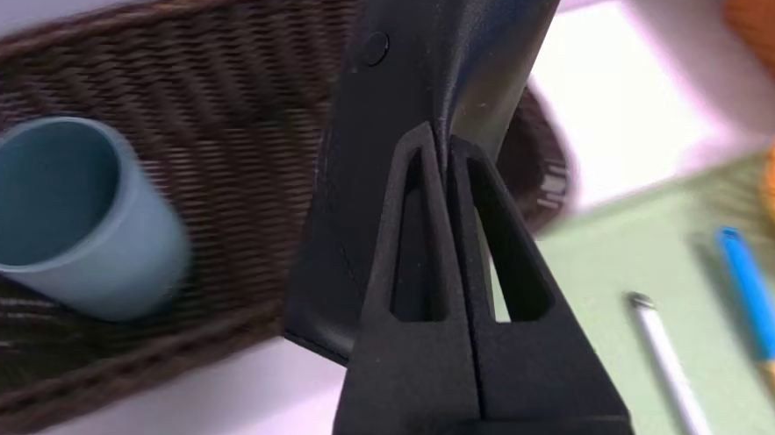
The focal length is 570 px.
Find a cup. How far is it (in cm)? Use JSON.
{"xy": [63, 217], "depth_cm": 28.5}
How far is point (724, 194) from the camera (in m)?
0.363
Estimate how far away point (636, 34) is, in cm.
44.1
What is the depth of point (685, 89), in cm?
41.2
